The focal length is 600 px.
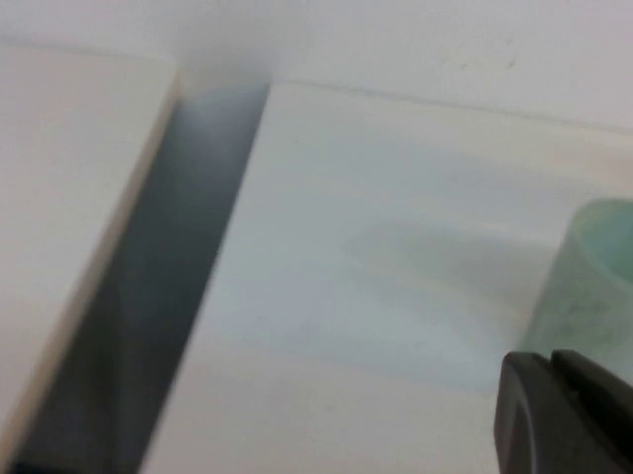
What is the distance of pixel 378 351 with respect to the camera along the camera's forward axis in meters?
0.335

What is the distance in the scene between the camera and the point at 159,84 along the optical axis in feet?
1.833

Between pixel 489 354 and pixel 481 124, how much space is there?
29.1 cm

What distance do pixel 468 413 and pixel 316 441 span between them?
0.084 m

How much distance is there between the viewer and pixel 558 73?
568 mm

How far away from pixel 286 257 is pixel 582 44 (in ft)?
1.199

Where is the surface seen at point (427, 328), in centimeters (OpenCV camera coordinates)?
(6.8, 5.0, 35.4)

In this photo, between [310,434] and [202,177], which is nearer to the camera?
[310,434]

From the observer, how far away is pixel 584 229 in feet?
1.034

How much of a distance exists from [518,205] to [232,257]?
232 mm

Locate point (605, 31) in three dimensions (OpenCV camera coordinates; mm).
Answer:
(264, -193, 542)

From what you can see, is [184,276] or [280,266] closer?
[280,266]

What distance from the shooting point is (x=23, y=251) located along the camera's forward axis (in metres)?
0.362

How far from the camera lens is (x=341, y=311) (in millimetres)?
354

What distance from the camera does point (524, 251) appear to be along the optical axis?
1.386ft

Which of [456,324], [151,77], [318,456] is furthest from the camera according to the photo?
[151,77]

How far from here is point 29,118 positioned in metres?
0.482
